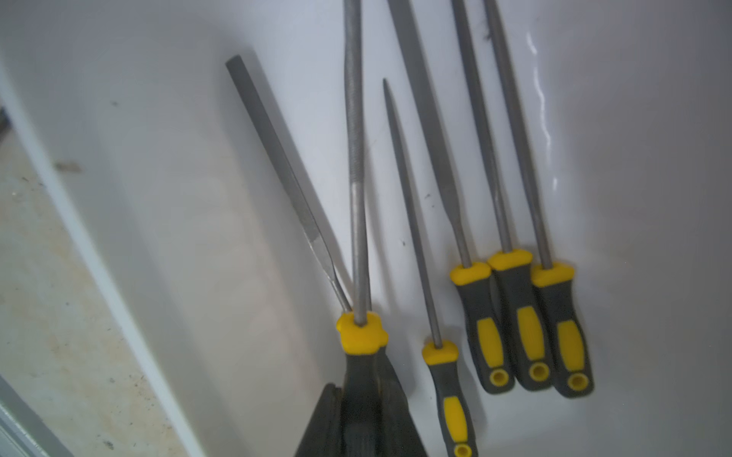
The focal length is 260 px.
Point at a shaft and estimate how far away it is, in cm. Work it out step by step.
Position in the image: (387, 91)
Edges: (385, 79), (438, 348)
Size in pixels = sqrt((438 - 385)^2 + (348 - 79)^2) = 274 px
Real size: about 11.7 cm
Distance from the camera = focal length * real size / size in pixels = 260 * 11.7 / 274 = 11.1 cm
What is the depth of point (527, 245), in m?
0.12
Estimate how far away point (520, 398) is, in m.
0.13
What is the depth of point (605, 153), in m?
0.10
